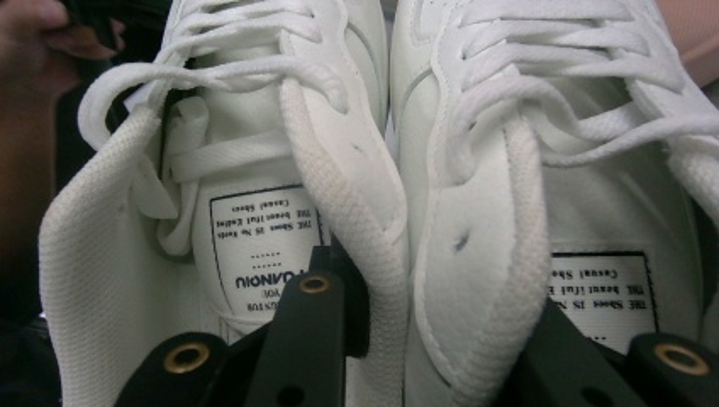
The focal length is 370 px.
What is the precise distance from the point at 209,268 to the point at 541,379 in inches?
5.07

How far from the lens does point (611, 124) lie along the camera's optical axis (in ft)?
0.304

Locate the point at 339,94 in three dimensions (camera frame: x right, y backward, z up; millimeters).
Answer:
(-5, -93, 28)

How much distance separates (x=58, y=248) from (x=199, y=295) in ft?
0.254

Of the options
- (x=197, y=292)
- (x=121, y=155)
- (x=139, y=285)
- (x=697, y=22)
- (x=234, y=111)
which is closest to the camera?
(x=121, y=155)

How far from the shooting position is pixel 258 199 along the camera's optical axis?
0.146 m

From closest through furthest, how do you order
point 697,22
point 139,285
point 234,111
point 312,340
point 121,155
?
point 312,340, point 121,155, point 139,285, point 234,111, point 697,22

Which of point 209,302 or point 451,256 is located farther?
point 209,302

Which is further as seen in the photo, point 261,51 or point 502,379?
point 261,51

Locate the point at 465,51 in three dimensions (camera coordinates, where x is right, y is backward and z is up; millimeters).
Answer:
(29, -100, 42)

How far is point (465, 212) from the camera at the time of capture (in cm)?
7.6

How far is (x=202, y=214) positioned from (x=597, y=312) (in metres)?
0.150

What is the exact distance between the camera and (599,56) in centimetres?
9.6

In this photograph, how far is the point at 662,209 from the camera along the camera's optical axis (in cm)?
11.8

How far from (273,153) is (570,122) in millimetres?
97

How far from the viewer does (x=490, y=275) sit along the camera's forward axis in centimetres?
6.5

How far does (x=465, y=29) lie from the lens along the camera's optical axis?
4.19 inches

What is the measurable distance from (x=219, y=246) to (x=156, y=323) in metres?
0.036

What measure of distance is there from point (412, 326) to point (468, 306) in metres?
0.020

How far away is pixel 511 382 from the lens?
6.3cm

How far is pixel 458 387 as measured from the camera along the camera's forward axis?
0.066 m

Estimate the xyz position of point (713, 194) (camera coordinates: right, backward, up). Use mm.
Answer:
(76, -79, 2)
